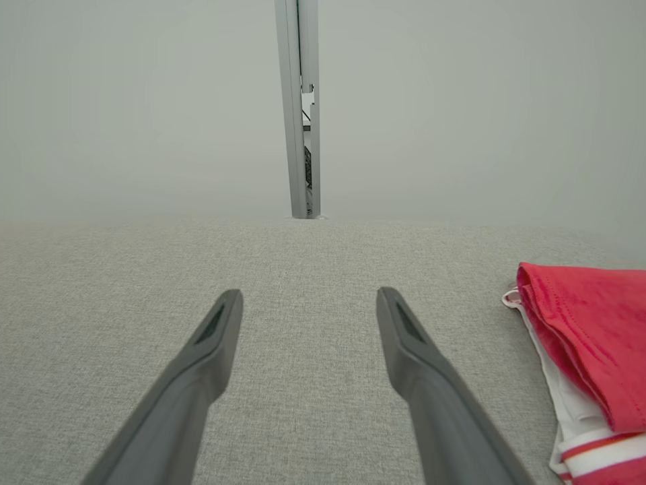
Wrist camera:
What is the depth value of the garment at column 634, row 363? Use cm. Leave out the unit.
16.6
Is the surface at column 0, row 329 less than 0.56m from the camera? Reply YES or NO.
YES
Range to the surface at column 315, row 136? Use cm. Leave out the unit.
67.3
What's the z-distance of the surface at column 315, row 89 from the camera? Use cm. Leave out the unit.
63.3
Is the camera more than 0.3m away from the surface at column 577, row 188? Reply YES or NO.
YES
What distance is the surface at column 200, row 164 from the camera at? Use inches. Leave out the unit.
27.4
